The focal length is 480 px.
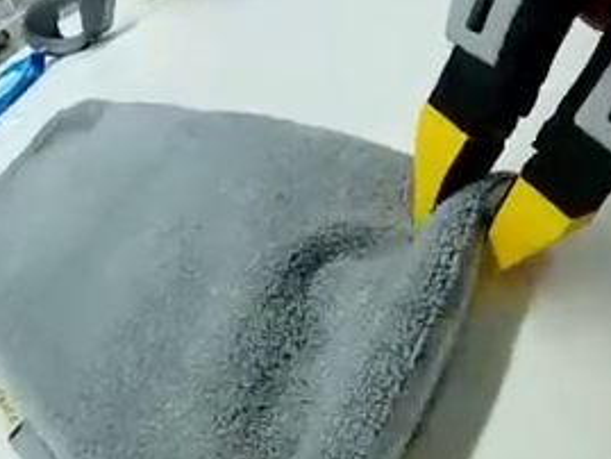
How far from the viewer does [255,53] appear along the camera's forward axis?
0.38m

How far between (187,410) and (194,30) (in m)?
0.46

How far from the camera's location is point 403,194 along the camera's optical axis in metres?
0.18

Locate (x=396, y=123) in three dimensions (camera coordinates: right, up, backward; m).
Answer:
(0.047, 0.056, -0.246)

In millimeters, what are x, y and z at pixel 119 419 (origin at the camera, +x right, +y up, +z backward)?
(-61, -59, -139)

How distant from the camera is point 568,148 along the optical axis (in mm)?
117

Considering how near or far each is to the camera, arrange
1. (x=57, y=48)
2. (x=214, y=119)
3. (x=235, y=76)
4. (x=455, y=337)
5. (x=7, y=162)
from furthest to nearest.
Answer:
(x=57, y=48), (x=7, y=162), (x=235, y=76), (x=214, y=119), (x=455, y=337)

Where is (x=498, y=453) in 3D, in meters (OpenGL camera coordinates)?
(0.054, -0.062, -0.117)

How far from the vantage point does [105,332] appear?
16.8 centimetres

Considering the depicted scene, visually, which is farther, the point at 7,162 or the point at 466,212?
the point at 7,162

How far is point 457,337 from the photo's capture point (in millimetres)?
148

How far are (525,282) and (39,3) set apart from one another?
0.81 m

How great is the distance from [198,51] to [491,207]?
360 millimetres

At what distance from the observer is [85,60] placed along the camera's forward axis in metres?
0.58

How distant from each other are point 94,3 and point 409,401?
26.69 inches

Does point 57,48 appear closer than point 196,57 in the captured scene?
No

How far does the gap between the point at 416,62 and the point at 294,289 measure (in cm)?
20.1

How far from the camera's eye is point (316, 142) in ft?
0.71

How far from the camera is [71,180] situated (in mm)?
259

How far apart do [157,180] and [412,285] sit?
0.14m

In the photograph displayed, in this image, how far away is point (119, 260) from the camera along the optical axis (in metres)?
0.20

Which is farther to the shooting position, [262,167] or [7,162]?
[7,162]

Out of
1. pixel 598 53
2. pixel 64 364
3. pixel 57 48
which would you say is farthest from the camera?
pixel 57 48
